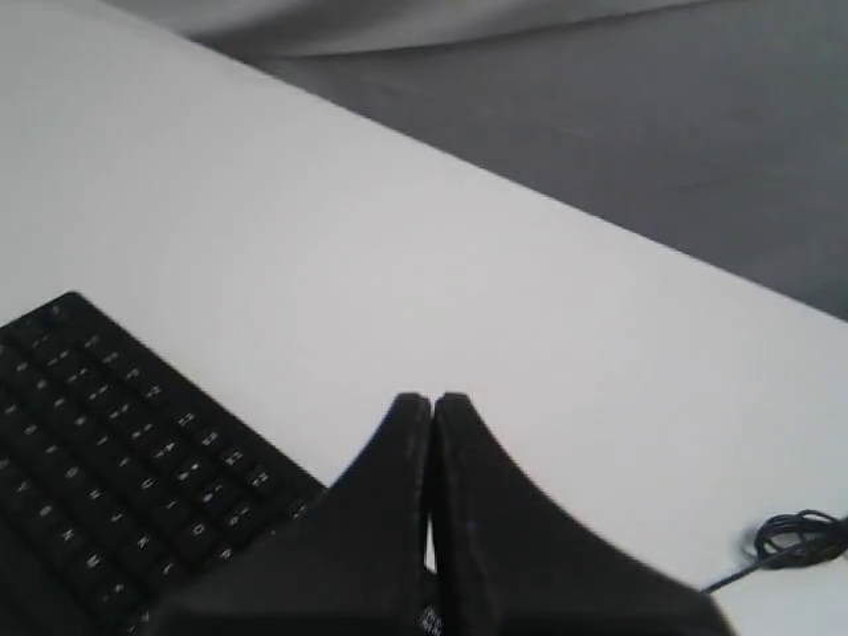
Query: Along the approach direction, how far must the gripper still advance to reach the keyboard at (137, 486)?
A) 26.3 centimetres
B) 17.4 centimetres
Result: B
Query: Distance and direction, both horizontal and vertical, from the gripper's aim to the keyboard?
A) 14.2 centimetres left, 13.2 centimetres down
B) 14.2 centimetres right, 13.2 centimetres down
C) 14.2 centimetres left, 13.2 centimetres up
D) 14.2 centimetres right, 13.2 centimetres up
Result: A
